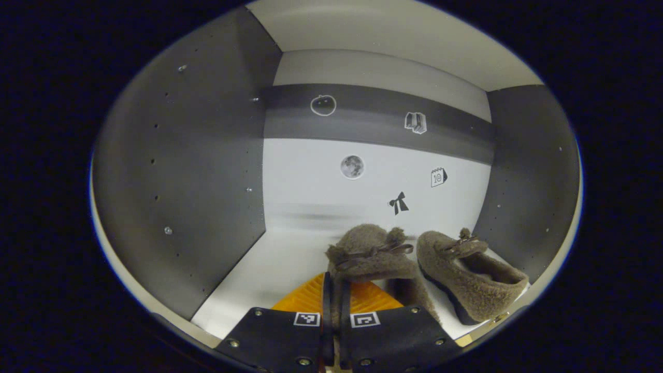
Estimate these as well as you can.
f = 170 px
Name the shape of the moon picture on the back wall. Round, like a disc
is the surface at [333, 302] closer than 3 centimeters to the camera no
Report the point-to-point distance between the small calendar sticker seen at [437, 177] and the surface at [326, 69]. 33.5 centimeters
Camera-to-small calendar sticker seen at [437, 177] range? 29.5 centimeters
how much deeper in the frame is the surface at [300, 207] than the surface at [226, 171] 14.1 centimeters
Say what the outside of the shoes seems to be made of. It seems to be made of a fuzzy, woolly fabric.
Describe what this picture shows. A wide-angle view past a black gripper shows a pair of fuzzy brown shoes on a white surface, with dark side panels and several stickers on the wall behind.
